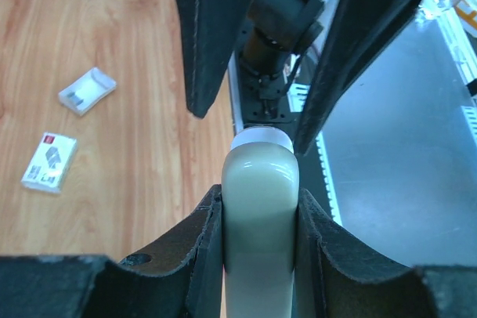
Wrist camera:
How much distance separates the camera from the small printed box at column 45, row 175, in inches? 12.5
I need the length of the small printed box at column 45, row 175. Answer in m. 0.056
